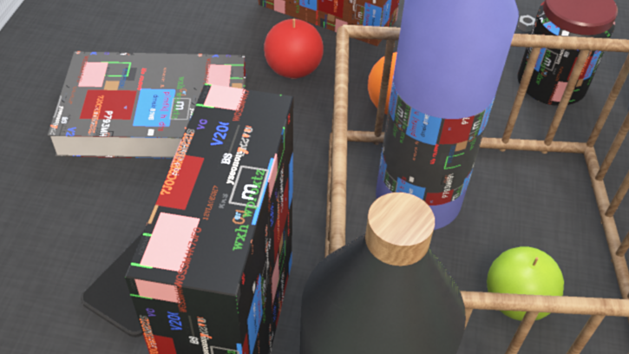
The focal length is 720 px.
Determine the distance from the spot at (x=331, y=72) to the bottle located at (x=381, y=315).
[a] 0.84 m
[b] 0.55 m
b
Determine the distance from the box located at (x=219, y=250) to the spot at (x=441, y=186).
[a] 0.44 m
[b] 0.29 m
b
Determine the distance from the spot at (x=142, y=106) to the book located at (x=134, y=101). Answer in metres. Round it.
0.01 m
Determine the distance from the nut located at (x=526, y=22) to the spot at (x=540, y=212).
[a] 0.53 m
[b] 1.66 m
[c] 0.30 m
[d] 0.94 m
c
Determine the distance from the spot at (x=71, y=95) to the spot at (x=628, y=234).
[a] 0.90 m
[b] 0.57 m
b
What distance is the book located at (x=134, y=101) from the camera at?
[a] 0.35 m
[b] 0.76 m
b
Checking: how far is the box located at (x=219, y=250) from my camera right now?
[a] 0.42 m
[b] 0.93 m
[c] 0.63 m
a
